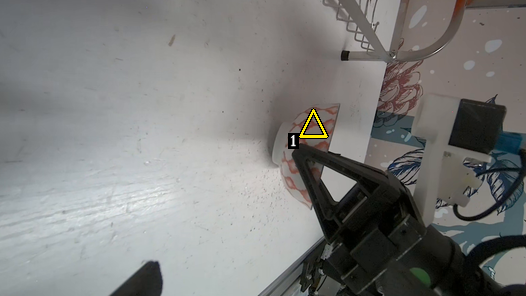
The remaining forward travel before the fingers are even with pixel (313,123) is one hundred fifty millimetres.
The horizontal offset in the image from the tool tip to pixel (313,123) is forty-five millimetres right.
